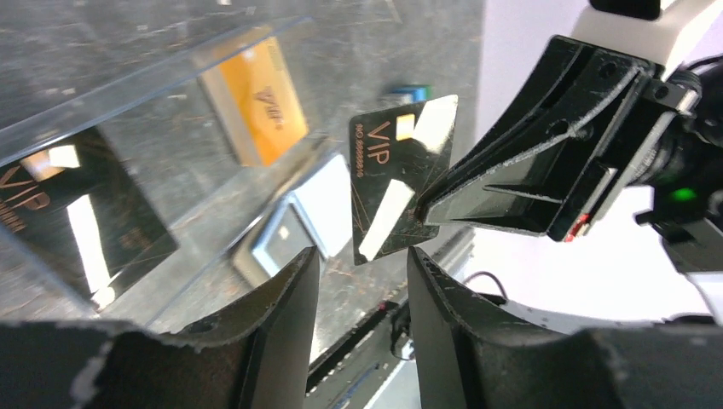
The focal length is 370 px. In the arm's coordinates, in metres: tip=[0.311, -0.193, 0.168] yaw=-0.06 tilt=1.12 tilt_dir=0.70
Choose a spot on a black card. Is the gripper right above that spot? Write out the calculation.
Black card: at (400, 136)
Going straight down, the gripper lands at: (156, 206)
Offset right in the image ≈ 0.027 m
Offset up in the image ≈ 0.045 m
Image right, in the arm's axes = (cos(yaw), sin(yaw)) = (cos(-0.06), sin(-0.06)) = (0.998, -0.060)
Image up, in the arm's axes = (-sin(yaw), cos(yaw)) = (0.060, 0.998)
Move = offset right × image right + offset up × image up = 0.027 × (0.998, -0.060) + 0.045 × (0.060, 0.998) = (0.030, 0.043) m
New position = tip + move = (0.311, -0.193) + (0.030, 0.043) = (0.341, -0.150) m
Length of the move = √(0.030² + 0.043²) = 0.052 m
Lined up (within 0.02 m)? 0.052 ≥ 0.02, so no
